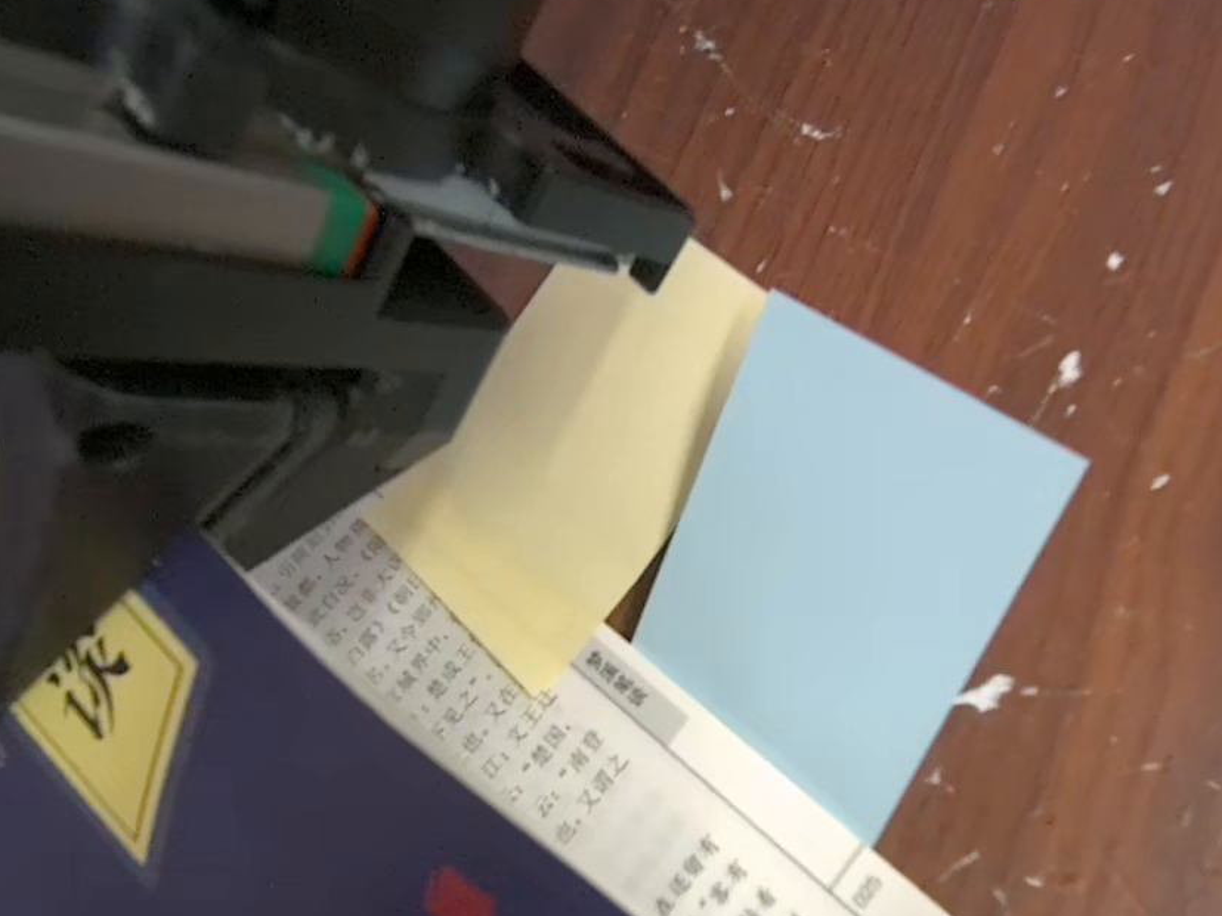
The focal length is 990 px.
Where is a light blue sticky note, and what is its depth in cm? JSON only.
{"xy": [878, 500], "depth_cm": 15.4}
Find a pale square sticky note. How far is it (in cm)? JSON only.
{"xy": [532, 519], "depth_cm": 19.1}
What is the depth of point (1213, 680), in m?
0.159
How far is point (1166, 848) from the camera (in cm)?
15.3
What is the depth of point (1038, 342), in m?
0.182
